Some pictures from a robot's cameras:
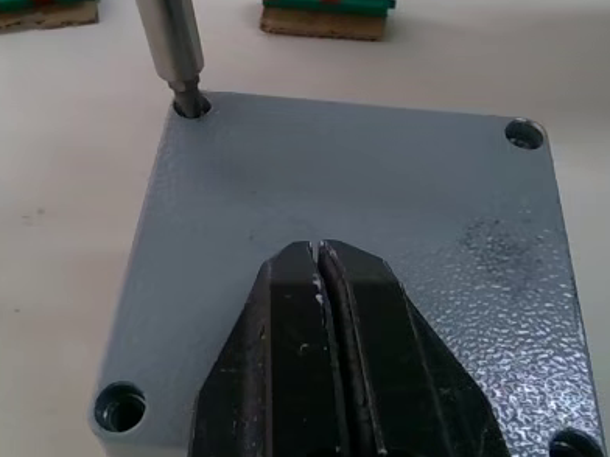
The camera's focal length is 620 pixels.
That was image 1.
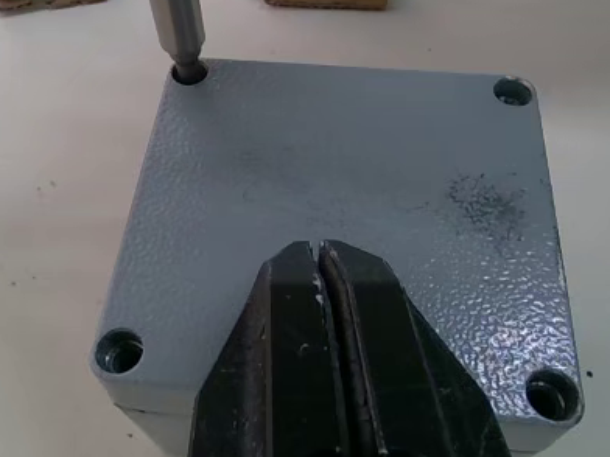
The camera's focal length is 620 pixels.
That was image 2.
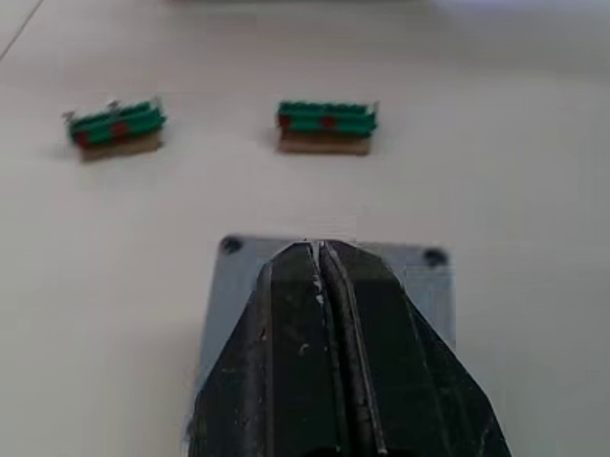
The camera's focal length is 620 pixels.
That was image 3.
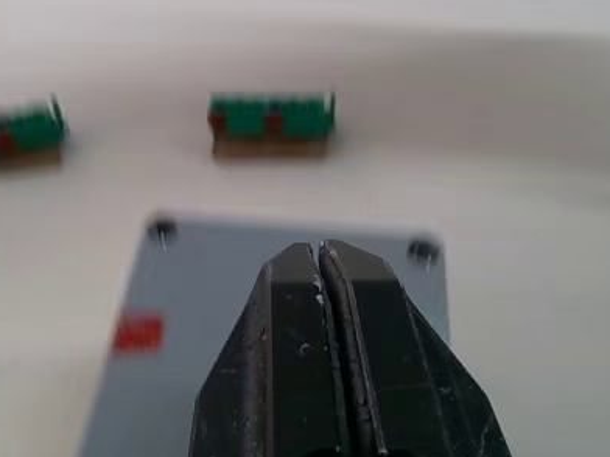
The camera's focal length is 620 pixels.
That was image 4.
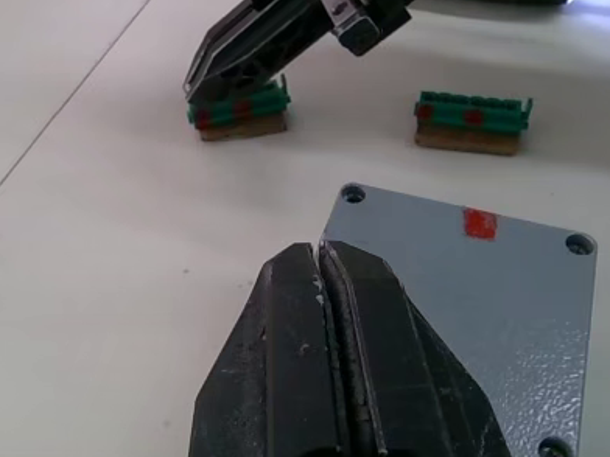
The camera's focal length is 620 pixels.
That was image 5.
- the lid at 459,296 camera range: 16.9 centimetres
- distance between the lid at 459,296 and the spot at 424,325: 10.0 centimetres
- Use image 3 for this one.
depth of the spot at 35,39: 35.0 centimetres
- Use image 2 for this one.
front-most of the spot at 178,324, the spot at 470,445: the spot at 470,445
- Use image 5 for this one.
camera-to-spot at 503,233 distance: 18.1 centimetres
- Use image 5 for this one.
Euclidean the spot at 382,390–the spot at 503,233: 12.9 centimetres
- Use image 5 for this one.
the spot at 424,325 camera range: 7.3 centimetres
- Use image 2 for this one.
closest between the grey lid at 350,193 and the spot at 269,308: the spot at 269,308
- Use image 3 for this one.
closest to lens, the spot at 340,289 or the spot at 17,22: the spot at 340,289
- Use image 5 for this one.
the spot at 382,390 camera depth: 6.3 centimetres
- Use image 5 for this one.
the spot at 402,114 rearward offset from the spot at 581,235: 11.1 centimetres
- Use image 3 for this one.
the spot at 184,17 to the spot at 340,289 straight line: 32.3 centimetres
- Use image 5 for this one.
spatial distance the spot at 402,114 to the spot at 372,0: 7.0 centimetres
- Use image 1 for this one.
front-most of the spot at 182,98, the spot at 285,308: the spot at 285,308
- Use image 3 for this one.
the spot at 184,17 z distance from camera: 35.9 centimetres
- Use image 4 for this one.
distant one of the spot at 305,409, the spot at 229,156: the spot at 229,156
